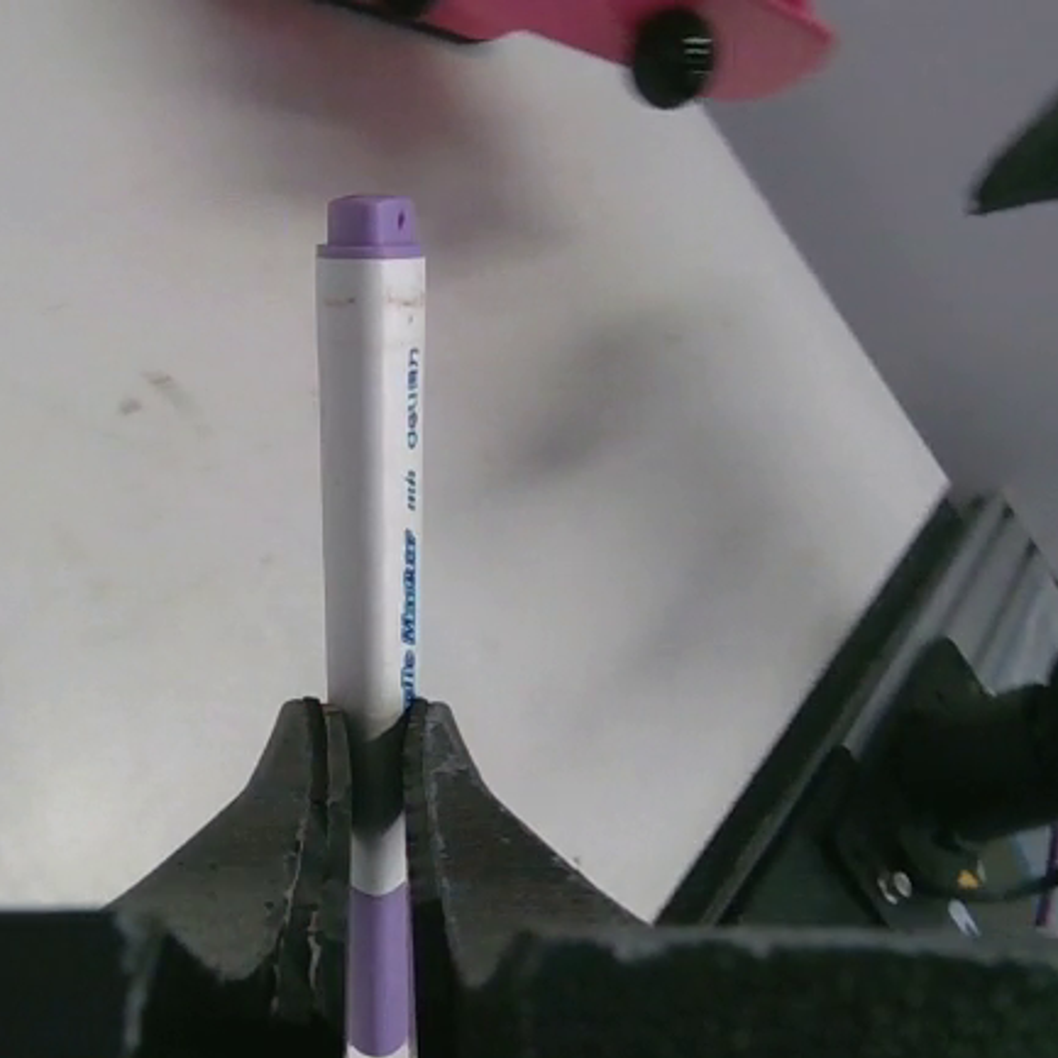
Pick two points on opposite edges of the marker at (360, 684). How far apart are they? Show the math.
True size ~ 1.1 cm
Opposite edges: (328, 684), (416, 684)
Size in pixels = 416 - 328 = 88 px
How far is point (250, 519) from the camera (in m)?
0.315
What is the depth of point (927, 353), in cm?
72.0
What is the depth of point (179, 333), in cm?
32.4
